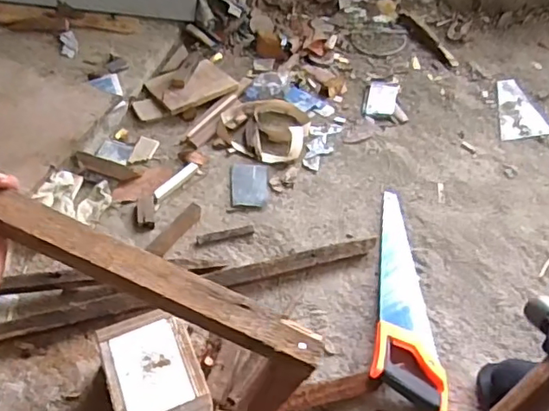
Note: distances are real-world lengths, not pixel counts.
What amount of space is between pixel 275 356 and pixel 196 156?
0.78m

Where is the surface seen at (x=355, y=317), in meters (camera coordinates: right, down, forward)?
(0.135, 0.187, 0.949)

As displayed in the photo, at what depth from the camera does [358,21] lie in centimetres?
146.7

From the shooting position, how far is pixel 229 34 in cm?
138.5

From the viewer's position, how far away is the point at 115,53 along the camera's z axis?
1312mm

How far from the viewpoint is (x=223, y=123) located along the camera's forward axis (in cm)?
119.7

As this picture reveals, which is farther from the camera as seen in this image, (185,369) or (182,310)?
(185,369)

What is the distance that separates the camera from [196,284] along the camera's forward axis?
0.42 m

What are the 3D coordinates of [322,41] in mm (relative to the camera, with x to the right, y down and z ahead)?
(122, -413, 1392)

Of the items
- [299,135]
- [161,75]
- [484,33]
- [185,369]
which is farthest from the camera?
[484,33]

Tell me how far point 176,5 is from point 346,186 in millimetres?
666

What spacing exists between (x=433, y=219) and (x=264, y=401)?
0.71 m

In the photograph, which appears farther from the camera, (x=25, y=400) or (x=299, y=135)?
(x=299, y=135)

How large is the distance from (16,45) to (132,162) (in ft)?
1.57

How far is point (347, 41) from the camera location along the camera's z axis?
55.39 inches

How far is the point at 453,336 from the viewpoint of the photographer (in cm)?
94.7

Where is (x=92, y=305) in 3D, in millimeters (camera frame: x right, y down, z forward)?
(-295, 162, 897)

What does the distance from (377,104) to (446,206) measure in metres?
0.29

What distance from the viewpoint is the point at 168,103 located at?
120.4cm

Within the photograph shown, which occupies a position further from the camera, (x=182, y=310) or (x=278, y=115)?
(x=278, y=115)

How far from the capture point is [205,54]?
4.428 feet

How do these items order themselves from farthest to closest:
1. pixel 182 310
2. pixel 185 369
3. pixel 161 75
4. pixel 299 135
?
1. pixel 161 75
2. pixel 299 135
3. pixel 185 369
4. pixel 182 310

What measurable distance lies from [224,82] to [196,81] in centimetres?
6.4
